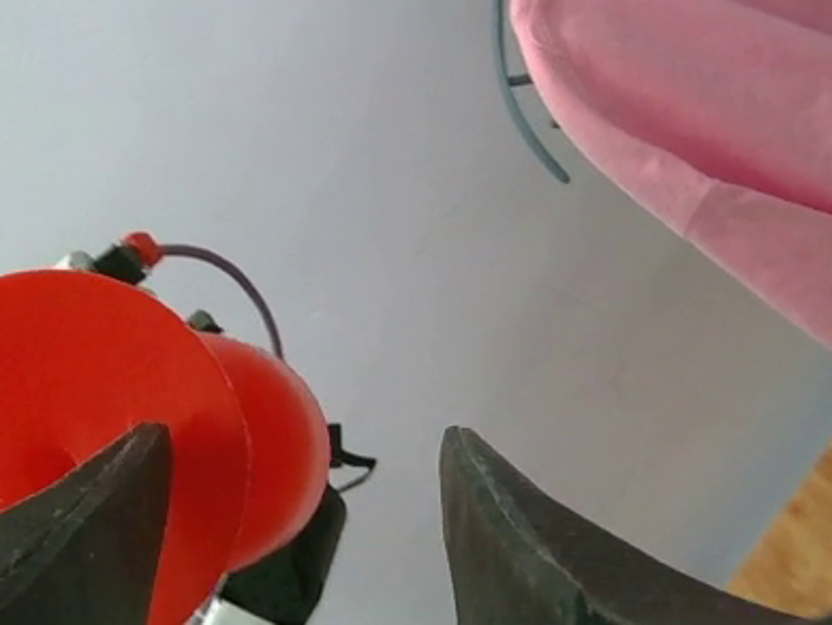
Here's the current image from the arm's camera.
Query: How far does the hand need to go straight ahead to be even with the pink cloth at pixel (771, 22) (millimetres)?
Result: 286 millimeters.
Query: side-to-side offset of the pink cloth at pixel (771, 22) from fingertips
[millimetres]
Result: Right: 211 millimeters.
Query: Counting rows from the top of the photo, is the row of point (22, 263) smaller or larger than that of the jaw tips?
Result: Smaller.
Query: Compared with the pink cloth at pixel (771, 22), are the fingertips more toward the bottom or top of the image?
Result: Bottom.
